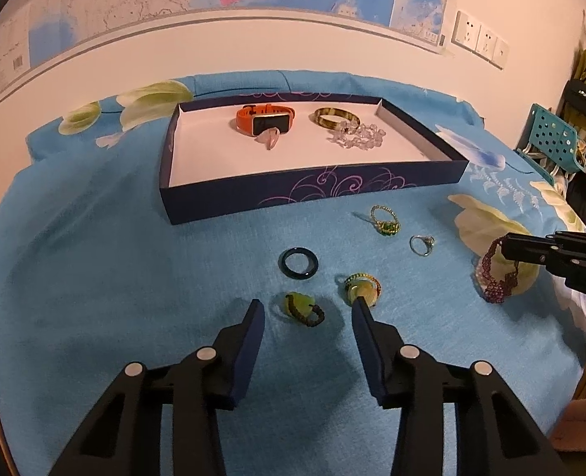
far object the orange watch at (264, 120) vs the navy box at (314, 184): the orange watch
how much farther pixel (201, 67) is than pixel (156, 345): 197 millimeters
depth of pixel (470, 369): 59 millimeters
depth to pixel (371, 411): 98 millimeters
range pixel (333, 239) to the orange watch at (264, 120): 156 millimeters
